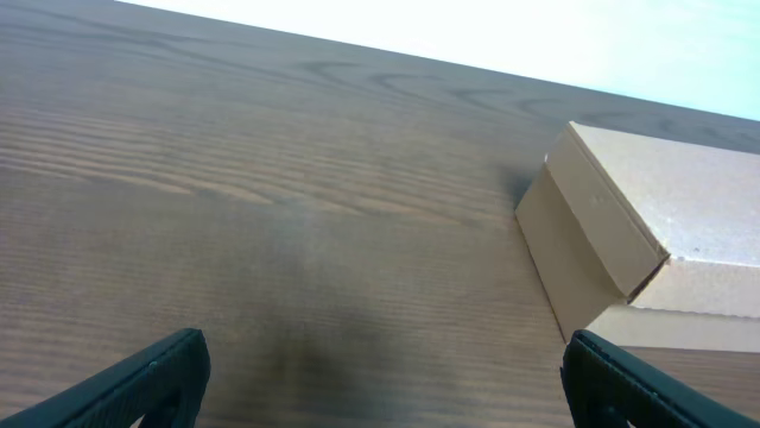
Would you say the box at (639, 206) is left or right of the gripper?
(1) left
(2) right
(2) right

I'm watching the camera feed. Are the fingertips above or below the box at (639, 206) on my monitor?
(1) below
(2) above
(1) below

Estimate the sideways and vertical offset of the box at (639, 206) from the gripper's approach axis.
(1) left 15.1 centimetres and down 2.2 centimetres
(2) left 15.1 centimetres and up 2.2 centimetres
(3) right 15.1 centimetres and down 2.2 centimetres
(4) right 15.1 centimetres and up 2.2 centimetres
(3) right 15.1 centimetres and down 2.2 centimetres

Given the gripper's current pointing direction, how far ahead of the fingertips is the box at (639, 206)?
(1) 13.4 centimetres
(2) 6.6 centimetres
(1) 13.4 centimetres

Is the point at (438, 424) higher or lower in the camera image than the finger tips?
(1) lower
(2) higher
(1) lower

